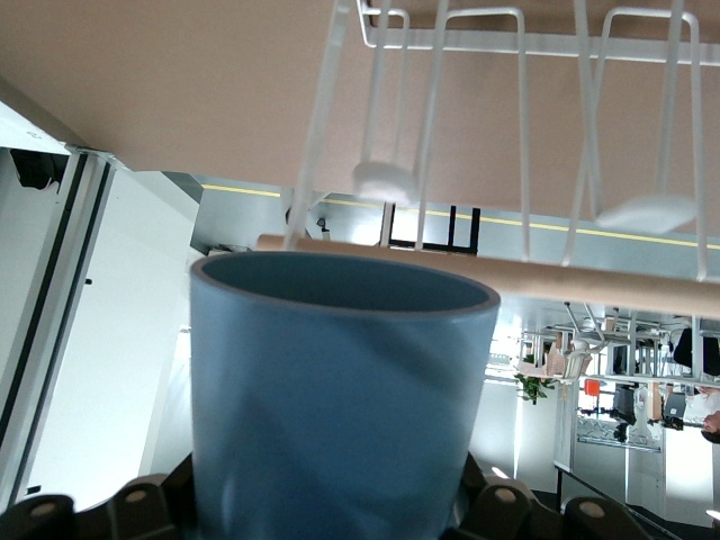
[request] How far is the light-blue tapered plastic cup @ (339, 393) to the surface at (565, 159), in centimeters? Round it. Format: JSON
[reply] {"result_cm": 39}
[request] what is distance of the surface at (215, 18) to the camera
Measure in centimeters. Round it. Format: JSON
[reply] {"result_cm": 28}
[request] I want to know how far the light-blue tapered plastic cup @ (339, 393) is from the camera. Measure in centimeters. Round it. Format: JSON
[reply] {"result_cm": 8}
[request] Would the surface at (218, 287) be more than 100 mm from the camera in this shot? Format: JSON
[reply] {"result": false}
